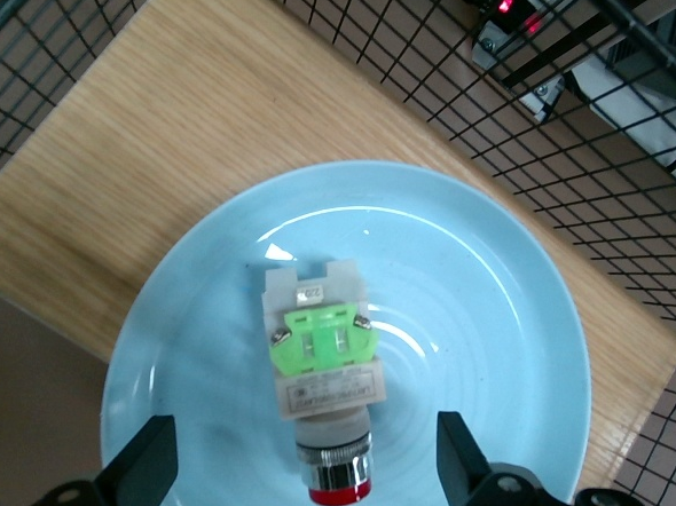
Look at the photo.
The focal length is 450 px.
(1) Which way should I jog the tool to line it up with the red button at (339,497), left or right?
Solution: right
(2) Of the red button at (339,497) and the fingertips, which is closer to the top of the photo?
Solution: the fingertips
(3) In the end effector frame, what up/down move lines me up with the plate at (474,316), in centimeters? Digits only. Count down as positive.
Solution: -3.4
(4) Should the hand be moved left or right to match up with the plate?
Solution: right
